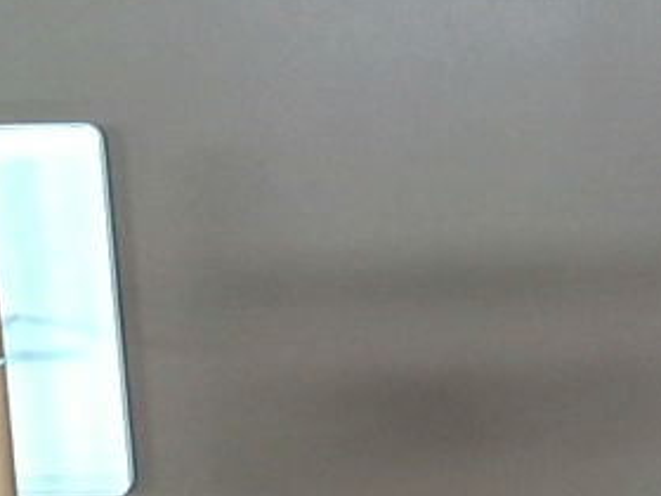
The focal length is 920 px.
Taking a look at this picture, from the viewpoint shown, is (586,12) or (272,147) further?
(272,147)

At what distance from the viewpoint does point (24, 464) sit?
62.9cm

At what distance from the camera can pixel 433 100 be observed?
0.55 m

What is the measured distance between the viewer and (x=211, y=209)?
0.58 meters

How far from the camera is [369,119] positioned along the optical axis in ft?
1.83

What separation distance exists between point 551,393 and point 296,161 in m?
0.21

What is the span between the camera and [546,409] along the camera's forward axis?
572mm

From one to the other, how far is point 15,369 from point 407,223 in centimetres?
26.6

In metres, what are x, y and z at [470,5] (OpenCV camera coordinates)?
(0.084, -0.144, 0.534)

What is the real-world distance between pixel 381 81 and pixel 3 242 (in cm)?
25.5

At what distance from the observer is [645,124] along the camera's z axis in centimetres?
52.9

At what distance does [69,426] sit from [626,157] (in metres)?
0.39

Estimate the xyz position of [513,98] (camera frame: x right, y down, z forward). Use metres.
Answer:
(0.110, -0.090, 0.540)

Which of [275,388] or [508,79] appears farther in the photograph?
[275,388]

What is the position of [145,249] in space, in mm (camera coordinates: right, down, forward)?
(-113, 0, 595)

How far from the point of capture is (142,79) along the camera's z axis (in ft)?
1.89

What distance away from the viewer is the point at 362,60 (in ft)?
1.81

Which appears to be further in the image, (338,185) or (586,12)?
(338,185)

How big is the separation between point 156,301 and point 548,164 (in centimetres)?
26.0

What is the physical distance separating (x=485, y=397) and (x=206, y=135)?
23.8 cm

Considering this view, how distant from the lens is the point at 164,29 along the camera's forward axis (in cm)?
56.8
